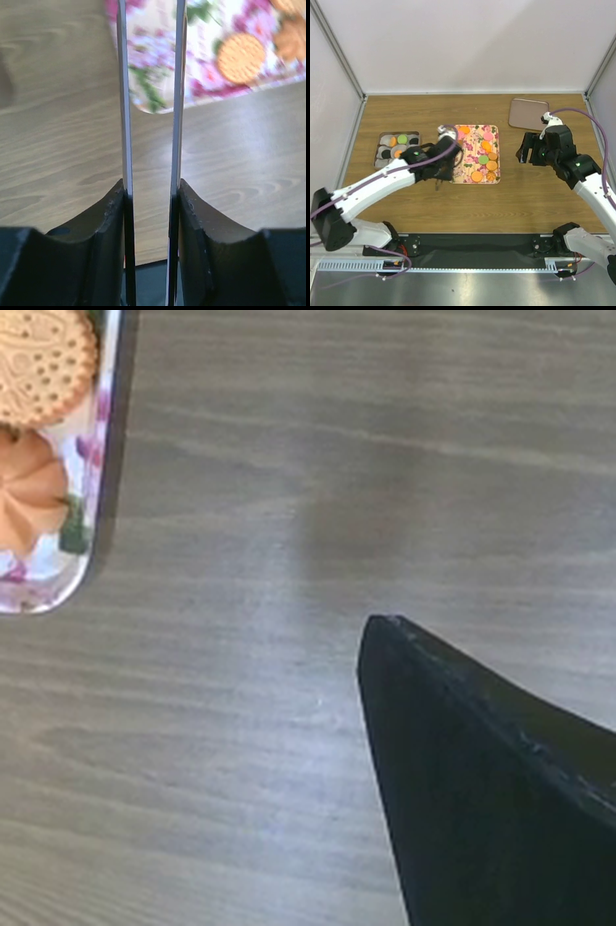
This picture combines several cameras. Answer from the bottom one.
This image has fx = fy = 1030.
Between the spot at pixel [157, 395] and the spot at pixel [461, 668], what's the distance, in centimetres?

23.9 cm

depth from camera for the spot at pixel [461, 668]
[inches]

4.8 in

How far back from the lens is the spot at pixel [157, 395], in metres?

0.337 m

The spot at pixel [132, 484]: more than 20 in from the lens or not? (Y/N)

N

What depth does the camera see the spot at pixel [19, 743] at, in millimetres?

360 mm

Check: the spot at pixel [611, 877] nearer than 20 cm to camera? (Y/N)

Y

